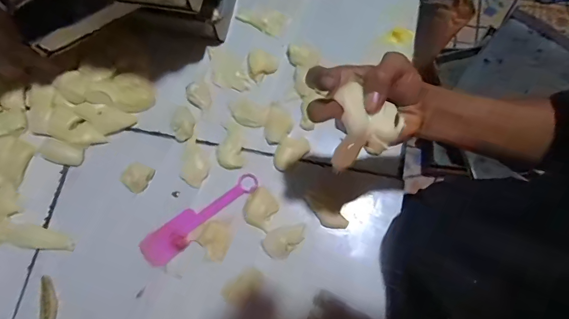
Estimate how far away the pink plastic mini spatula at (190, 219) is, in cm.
50.3
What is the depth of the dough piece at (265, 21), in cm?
57.1
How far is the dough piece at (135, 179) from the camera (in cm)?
51.3
